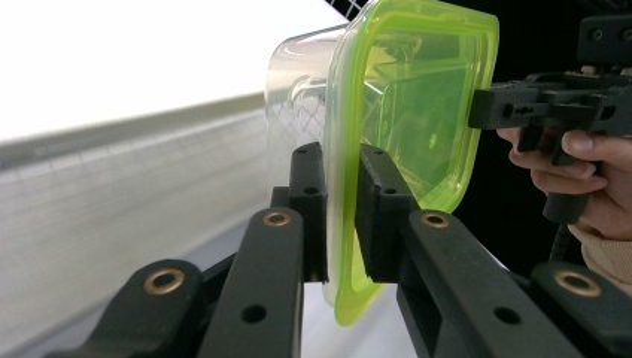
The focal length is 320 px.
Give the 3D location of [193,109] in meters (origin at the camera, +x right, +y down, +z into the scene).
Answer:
(-0.179, -0.101, 0.470)

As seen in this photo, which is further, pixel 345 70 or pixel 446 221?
pixel 345 70

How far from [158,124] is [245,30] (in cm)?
37.1

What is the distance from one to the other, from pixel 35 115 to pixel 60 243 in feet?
0.543

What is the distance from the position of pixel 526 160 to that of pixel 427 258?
23.9cm

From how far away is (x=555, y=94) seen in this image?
0.197 metres

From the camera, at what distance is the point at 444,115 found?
202 millimetres

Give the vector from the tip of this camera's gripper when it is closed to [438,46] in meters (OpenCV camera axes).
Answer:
(0.062, -0.067, 0.066)

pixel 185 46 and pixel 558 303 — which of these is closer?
pixel 558 303

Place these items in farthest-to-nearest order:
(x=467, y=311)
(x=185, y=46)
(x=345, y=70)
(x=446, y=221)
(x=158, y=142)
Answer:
(x=185, y=46)
(x=158, y=142)
(x=345, y=70)
(x=446, y=221)
(x=467, y=311)

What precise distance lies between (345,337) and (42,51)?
514 mm

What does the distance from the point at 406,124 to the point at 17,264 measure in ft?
1.037

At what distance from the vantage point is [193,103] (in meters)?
0.477

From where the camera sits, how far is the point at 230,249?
35.9 cm

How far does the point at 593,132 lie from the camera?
203mm

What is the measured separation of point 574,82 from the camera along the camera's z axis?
23.1 centimetres

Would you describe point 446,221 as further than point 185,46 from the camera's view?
No

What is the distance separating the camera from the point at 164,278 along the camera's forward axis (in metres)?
0.060

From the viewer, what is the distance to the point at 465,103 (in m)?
0.204

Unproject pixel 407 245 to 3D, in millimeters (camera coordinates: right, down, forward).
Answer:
(21, 15, 75)

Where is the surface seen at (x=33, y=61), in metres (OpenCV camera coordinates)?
(-0.348, -0.144, 0.395)

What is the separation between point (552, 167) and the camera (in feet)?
0.792

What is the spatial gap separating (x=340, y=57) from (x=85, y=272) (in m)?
0.295

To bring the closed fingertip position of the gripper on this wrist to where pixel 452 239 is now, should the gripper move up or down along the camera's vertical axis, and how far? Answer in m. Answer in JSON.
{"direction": "down", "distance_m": 0.017}

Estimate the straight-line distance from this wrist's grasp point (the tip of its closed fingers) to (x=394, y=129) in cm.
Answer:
9.5

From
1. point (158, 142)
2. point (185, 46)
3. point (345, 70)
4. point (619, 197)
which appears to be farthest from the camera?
point (185, 46)

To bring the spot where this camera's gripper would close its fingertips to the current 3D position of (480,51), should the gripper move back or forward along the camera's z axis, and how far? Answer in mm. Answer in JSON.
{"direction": "forward", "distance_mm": 83}
